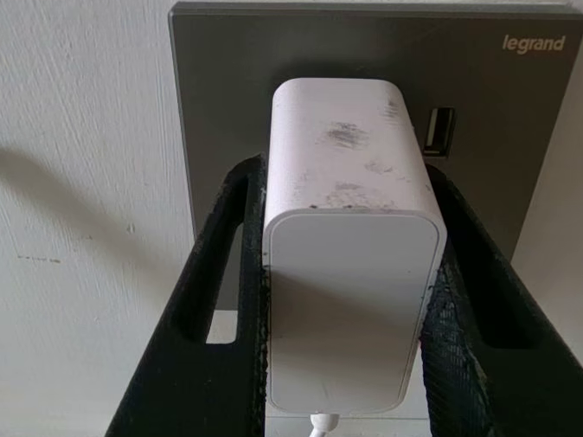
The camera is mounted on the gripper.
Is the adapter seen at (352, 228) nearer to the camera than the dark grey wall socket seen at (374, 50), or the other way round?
adapter
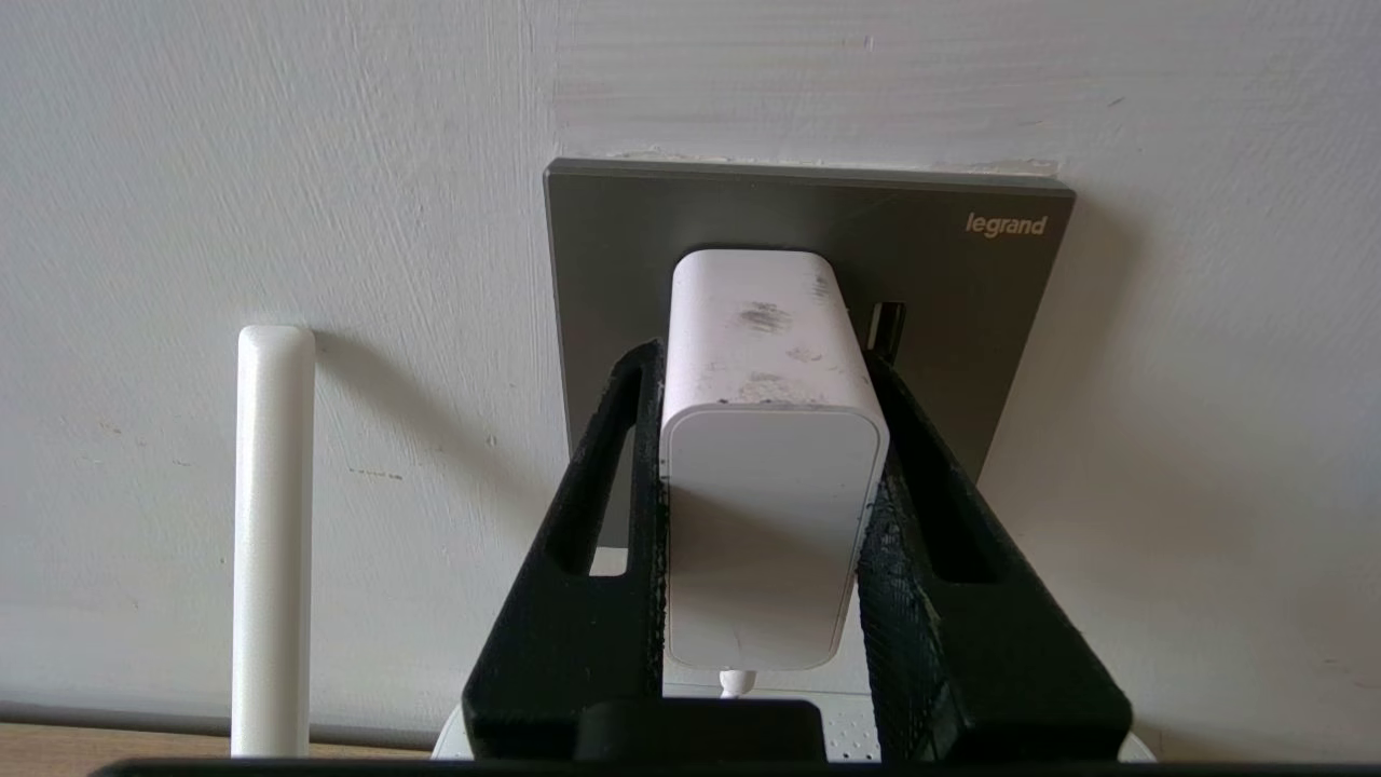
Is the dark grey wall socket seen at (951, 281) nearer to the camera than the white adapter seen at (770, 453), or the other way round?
white adapter
